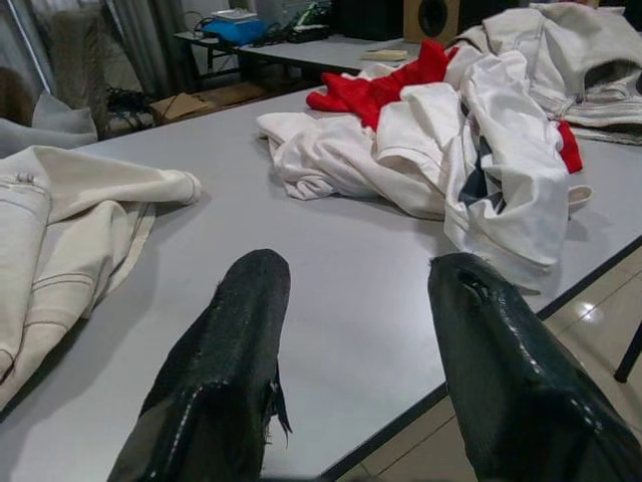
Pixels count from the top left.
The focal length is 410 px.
the point at (437, 74) distance from the point at (387, 337) (inches):
19.2
lens-to-point at (38, 271) distance (inches):
11.4
camera depth of the point at (372, 305) (inches):
11.9
the point at (387, 337) distance to camera (inches):
10.9
real distance the point at (372, 305) to the point at (38, 271) (inches):
9.5
viewer distance to the point at (611, 225) (inches):
14.7
the point at (30, 259) / the point at (611, 225) distance (inches):
19.2
